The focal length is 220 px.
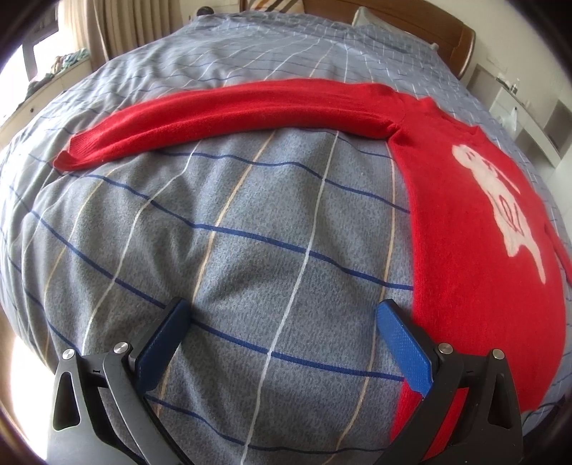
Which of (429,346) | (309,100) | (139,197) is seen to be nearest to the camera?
(429,346)

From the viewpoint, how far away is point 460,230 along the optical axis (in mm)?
118

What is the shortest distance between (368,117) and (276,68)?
17.6 centimetres

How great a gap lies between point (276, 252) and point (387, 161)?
0.12 meters

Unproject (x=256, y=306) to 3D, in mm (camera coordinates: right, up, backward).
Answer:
(-11, -30, -93)

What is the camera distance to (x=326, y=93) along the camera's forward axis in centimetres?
20.1

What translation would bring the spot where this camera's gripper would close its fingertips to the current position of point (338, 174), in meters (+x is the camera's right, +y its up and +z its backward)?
(0.036, 0.076, -0.004)

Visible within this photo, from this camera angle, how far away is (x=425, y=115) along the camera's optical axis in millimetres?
233

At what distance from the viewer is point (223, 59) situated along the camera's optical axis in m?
0.26

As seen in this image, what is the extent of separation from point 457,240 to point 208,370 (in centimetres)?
16.1

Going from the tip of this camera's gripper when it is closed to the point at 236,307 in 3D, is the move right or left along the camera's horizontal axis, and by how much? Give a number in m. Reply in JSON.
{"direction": "left", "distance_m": 0.020}

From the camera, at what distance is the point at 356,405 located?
7.8 cm

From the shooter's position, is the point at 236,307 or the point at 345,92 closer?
the point at 236,307

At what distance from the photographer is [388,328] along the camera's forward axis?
0.09m

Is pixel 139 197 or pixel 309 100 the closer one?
pixel 139 197

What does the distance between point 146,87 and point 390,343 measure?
0.36m

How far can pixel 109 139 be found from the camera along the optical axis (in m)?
0.14

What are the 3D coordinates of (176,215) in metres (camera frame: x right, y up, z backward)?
(-0.059, 0.012, -0.111)

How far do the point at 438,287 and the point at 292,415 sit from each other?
0.10 m

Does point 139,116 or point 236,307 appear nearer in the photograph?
point 236,307

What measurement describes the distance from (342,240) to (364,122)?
122mm

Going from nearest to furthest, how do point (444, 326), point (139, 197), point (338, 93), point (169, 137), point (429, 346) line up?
point (429, 346), point (444, 326), point (139, 197), point (169, 137), point (338, 93)

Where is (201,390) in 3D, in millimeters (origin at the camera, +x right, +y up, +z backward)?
(-35, -67, -75)

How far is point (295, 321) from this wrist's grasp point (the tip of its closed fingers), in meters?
0.04

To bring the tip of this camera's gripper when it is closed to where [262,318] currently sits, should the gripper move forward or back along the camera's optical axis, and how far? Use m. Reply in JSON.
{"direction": "back", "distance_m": 0.040}

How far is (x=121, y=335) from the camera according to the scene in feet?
0.25

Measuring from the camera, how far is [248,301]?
0.306 ft
